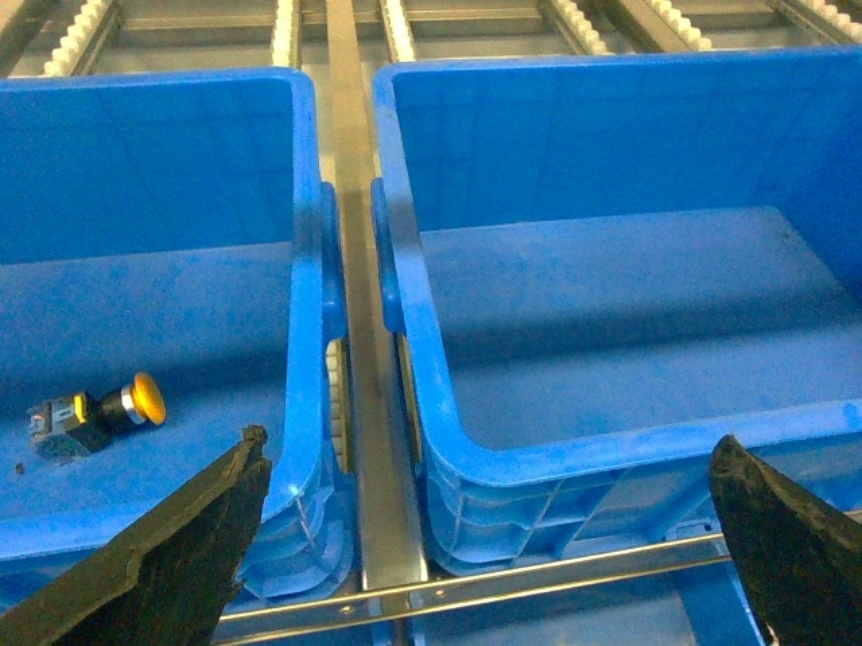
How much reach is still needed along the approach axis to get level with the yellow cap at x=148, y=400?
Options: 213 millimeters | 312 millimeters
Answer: 213 millimeters
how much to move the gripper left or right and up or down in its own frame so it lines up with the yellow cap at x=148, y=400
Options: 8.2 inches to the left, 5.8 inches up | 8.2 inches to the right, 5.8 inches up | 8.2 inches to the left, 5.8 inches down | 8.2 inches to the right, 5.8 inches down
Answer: 8.2 inches to the left, 5.8 inches down
